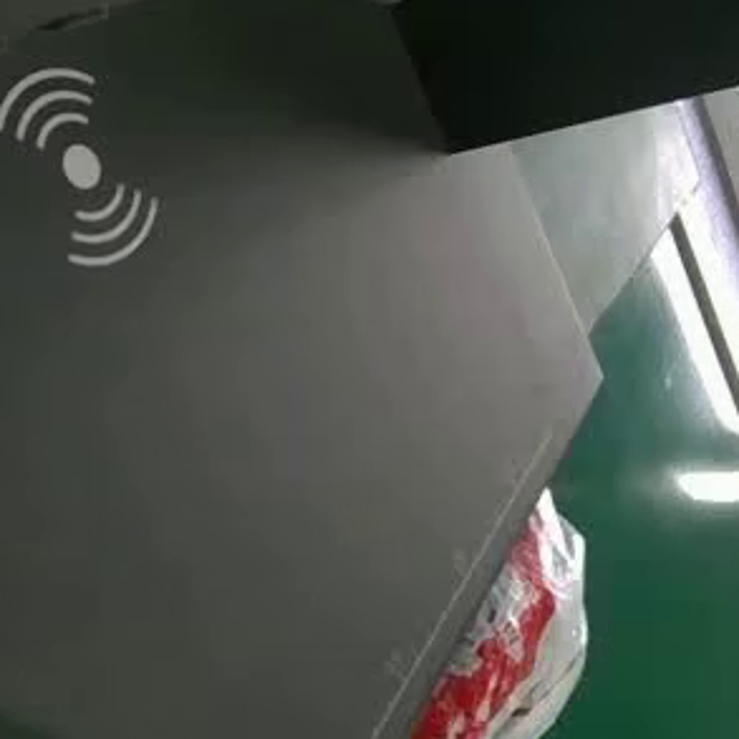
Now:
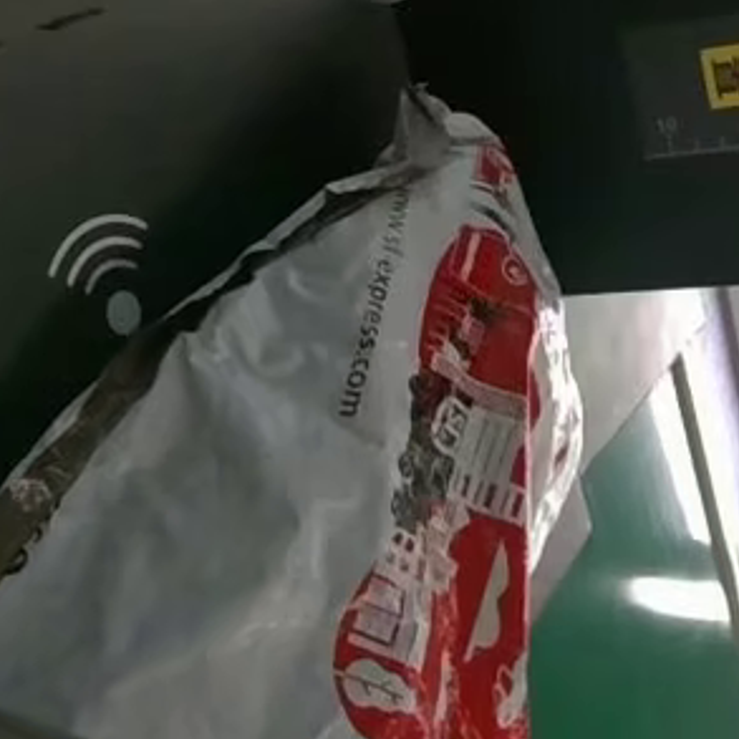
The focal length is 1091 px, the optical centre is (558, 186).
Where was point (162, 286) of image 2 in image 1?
[119, 140]
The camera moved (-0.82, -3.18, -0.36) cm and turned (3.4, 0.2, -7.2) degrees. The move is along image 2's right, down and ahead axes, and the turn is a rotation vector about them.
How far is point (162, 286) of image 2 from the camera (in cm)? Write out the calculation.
Match in image 1: (119, 140)
Lens distortion: small
Without the rotation = (119, 140) rotated by (-3.4, -0.2, 7.2) degrees = (121, 150)
Disparity in y = 150 − 286 = -136 px
Pixels from centre = 150 − 186 = -36 px
Depth = (focal length × move down − pixels from centre × move ahead) / disparity = (1091 × (-3.18) − (-36) × (-0.36)) / (-136) = (-3469.38 − 12.96) / (-136) = -3482.34 / (-136) = 25.6 cm
